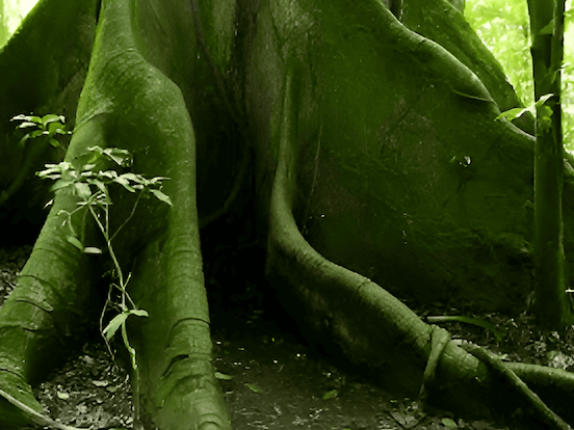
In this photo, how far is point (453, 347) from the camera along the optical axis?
3.12 metres

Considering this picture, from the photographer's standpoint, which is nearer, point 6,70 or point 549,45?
point 549,45

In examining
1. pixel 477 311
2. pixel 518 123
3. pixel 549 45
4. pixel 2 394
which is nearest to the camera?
pixel 2 394

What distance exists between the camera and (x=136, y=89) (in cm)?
370

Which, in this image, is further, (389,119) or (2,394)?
(389,119)

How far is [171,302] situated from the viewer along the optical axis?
3131 mm

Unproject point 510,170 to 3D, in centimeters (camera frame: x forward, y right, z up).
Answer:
(398, 144, 28)

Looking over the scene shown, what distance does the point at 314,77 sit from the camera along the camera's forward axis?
4.33m

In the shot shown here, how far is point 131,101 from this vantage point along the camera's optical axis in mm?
3693

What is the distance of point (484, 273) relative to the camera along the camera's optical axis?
156 inches

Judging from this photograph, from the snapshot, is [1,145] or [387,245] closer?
[387,245]

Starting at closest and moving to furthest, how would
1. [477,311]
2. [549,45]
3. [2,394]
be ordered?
[2,394], [549,45], [477,311]

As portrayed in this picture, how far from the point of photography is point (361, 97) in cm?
420

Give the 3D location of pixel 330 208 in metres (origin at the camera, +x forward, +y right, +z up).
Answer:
(4.23, 0.30, 0.04)

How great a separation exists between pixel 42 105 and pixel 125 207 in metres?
2.23

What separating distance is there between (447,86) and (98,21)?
2388mm

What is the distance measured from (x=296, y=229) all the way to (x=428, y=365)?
1.29 metres

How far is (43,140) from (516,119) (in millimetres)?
4025

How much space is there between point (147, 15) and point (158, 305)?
214 centimetres

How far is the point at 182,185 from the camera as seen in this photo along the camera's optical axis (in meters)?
3.46

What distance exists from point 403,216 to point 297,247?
0.78m

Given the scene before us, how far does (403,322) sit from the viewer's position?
324cm

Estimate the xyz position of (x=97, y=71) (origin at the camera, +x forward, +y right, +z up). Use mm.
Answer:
(3828, -1151, 870)
